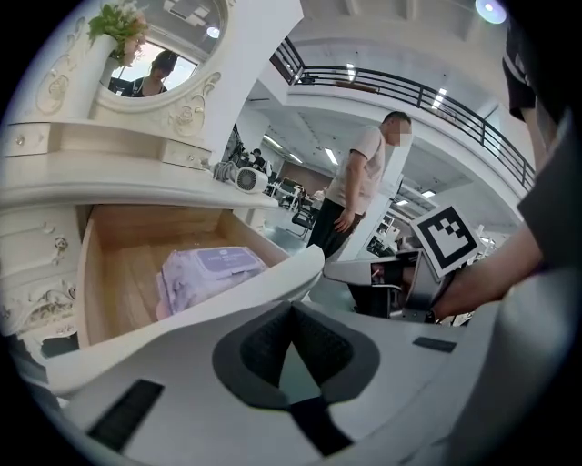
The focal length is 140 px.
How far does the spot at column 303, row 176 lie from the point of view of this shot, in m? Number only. 5.13
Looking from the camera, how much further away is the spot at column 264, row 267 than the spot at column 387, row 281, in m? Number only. 0.10
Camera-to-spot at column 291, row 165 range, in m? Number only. 5.14
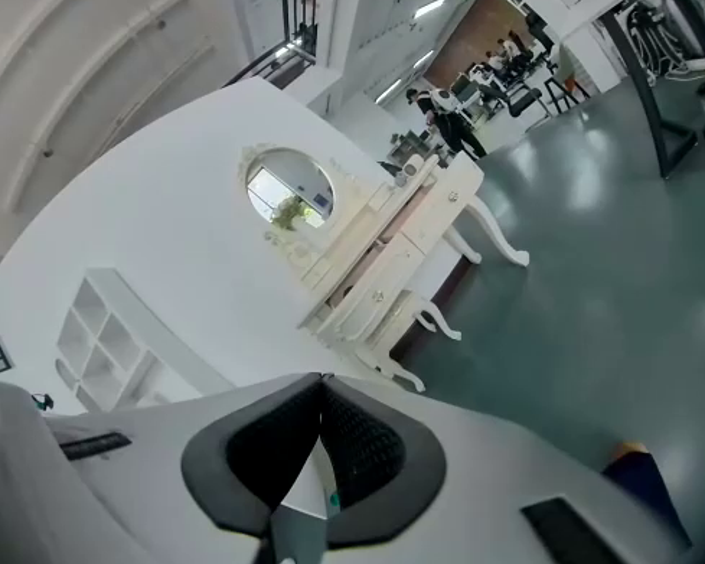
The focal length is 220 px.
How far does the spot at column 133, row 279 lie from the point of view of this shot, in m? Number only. 0.98
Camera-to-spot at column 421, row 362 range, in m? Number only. 1.21
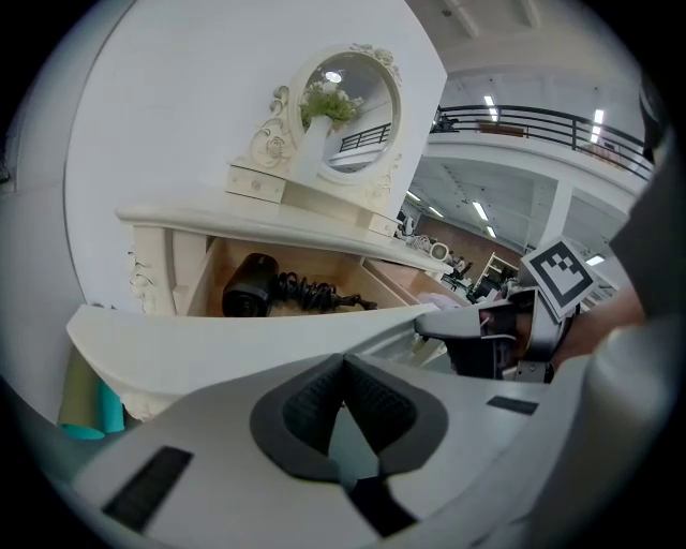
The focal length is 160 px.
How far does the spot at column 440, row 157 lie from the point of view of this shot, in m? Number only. 2.26
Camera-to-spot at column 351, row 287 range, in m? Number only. 0.39
